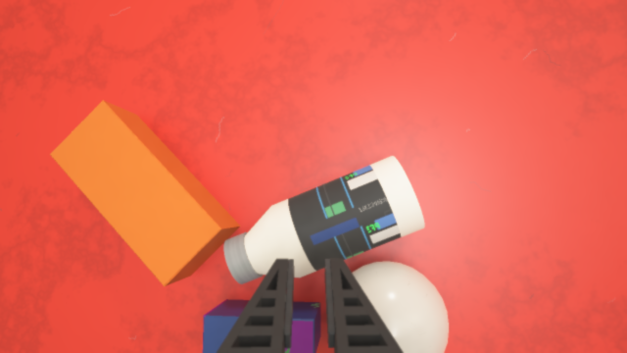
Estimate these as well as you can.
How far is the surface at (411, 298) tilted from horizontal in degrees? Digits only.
39
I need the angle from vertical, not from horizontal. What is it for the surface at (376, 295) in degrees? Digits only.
52
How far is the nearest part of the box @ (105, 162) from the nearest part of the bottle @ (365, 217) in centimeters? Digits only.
0.4
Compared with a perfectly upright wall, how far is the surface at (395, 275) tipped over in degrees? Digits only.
29
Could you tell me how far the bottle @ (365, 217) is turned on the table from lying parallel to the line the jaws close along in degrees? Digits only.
22
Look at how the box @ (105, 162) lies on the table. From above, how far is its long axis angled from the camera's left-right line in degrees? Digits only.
45
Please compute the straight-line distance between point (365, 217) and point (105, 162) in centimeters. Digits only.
16.9
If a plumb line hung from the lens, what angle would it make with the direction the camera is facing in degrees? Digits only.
8
